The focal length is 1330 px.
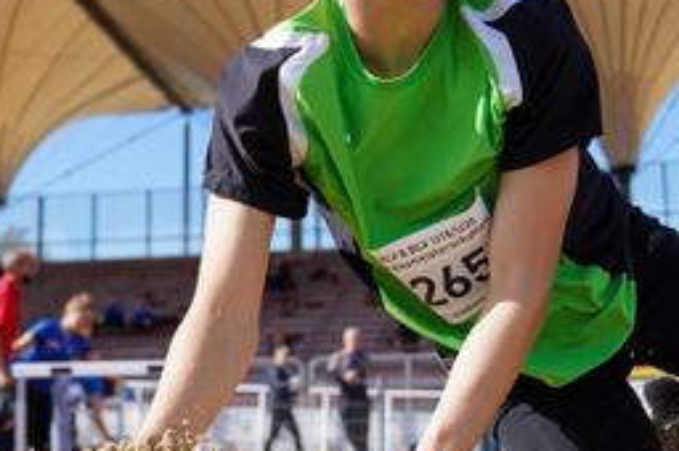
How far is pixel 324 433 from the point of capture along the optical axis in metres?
12.9

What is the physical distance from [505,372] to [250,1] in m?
28.0

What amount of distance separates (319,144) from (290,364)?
39.5 ft

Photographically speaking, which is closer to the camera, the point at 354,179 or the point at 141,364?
the point at 354,179

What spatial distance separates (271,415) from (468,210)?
10241 mm

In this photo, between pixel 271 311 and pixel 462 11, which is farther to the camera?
pixel 271 311

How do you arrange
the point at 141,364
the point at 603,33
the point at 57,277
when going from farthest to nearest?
1. the point at 57,277
2. the point at 603,33
3. the point at 141,364

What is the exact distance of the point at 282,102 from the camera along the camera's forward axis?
3207 millimetres

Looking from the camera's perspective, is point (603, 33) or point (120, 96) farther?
point (120, 96)

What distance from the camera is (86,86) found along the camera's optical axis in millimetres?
38449

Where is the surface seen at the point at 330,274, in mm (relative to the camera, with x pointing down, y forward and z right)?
(1249, 34297, -218)

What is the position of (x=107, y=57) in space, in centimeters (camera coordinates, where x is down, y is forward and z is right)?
(-461, 3704, -629)

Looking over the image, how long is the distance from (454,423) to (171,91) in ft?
123

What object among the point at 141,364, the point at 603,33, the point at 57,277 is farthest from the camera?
the point at 57,277

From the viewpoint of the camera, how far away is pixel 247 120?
324cm

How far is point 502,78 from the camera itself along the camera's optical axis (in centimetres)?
307

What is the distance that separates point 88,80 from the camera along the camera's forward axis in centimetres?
3815

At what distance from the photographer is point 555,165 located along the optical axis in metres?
3.12

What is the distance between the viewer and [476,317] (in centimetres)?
354

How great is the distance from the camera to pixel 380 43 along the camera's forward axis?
128 inches

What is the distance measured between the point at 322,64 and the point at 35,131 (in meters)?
37.9

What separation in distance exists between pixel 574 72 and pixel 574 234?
56cm

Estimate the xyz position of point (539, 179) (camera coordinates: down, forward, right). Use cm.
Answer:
(-11, 311, 47)
